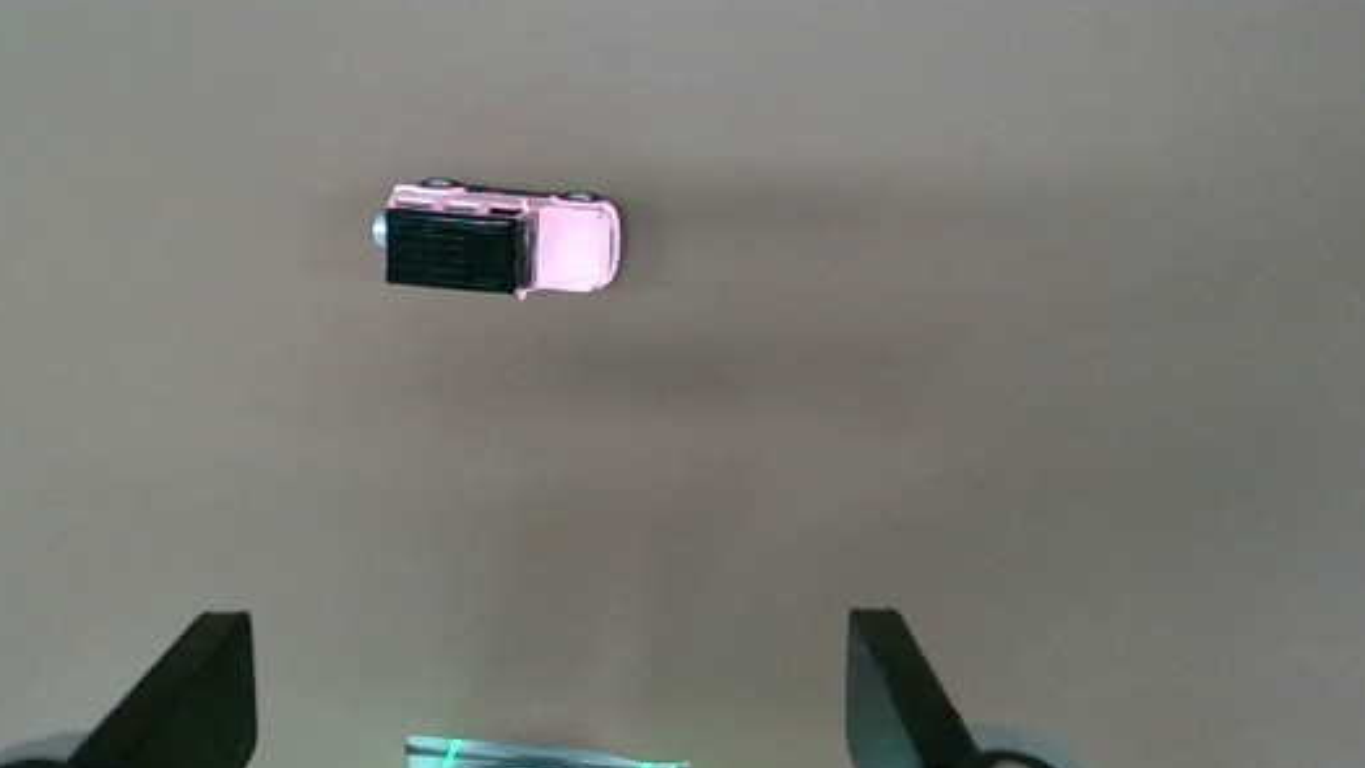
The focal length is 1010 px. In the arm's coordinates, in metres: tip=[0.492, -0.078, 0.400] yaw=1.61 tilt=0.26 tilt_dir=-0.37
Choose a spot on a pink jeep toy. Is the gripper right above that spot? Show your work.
Pink jeep toy: pixel (509, 248)
Going straight down, the gripper lands at: (674, 124)
Error right in the image ≈ -0.084 m
Error up in the image ≈ -0.054 m
Image right, in the arm's axes = (cos(yaw), sin(yaw)) = (cos(1.61), sin(1.61)) = (-0.039, 0.999)
Image up, in the arm's axes = (-sin(yaw), cos(yaw)) = (-0.999, -0.039)
Move = error right × image right + error up × image up = -0.084 × (-0.039, 0.999) + (-0.054) × (-0.999, -0.039) = (0.057, -0.082) m
New position = tip + move = (0.492, -0.078) + (0.057, -0.082) = (0.549, -0.160) m
Length of the move = √(0.057² + (-0.082)²) = 0.100 m
Lined up (within 0.02 m)? 0.100 ≥ 0.02, so no
